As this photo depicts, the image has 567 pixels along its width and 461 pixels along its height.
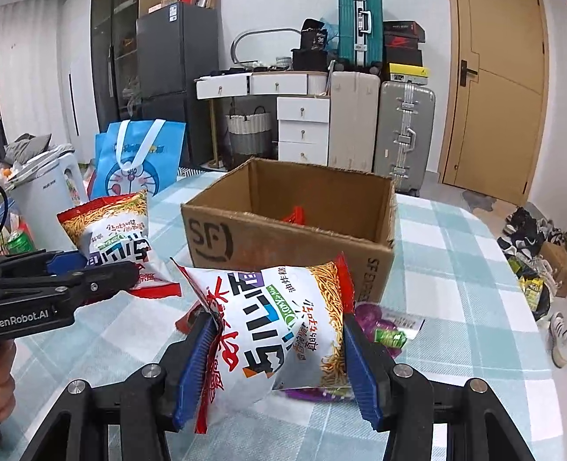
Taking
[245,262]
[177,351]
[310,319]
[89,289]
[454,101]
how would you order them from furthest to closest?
[454,101] > [245,262] > [89,289] > [310,319] > [177,351]

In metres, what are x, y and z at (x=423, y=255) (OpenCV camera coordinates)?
(0.227, 0.036, 0.392)

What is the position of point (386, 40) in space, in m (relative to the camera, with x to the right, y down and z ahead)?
(0.758, -1.417, 1.518)

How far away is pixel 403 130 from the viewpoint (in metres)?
1.653

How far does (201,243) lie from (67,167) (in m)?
0.625

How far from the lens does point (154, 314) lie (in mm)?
286

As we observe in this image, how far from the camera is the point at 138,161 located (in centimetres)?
62.2

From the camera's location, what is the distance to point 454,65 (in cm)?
164.3

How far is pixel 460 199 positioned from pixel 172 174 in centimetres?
219.4

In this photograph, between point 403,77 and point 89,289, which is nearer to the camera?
point 89,289

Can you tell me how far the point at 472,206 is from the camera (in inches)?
71.82

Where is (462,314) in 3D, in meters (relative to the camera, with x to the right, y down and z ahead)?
(0.234, 0.104, 0.281)

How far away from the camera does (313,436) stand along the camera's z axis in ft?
0.567

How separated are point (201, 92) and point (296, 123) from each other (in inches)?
34.02

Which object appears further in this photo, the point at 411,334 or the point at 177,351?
the point at 411,334

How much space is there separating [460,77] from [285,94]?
1555 millimetres

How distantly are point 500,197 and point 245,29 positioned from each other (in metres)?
2.935

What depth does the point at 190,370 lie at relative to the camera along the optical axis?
0.074 meters

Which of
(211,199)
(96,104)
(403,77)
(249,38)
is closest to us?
(211,199)

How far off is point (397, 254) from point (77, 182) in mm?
860

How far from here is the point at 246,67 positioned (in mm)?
1978

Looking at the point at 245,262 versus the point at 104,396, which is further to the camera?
the point at 245,262

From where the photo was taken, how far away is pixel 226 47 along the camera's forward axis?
2168 mm
